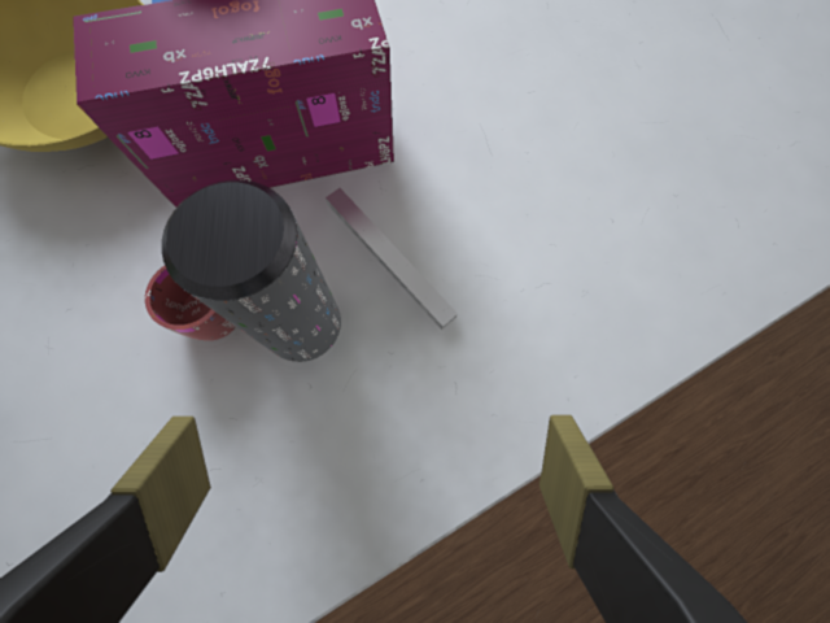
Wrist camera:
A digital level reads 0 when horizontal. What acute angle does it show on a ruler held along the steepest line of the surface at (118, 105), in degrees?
90
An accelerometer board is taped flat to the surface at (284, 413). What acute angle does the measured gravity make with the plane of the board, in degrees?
90
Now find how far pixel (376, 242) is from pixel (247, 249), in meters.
0.15
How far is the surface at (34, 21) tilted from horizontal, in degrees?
46
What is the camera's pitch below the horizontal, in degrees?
73
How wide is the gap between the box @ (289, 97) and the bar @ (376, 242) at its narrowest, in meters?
0.02
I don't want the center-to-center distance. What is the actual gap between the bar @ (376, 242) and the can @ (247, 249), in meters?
0.04
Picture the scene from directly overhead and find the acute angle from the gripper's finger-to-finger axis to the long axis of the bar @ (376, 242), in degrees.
49
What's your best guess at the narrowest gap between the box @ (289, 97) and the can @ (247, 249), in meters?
0.09
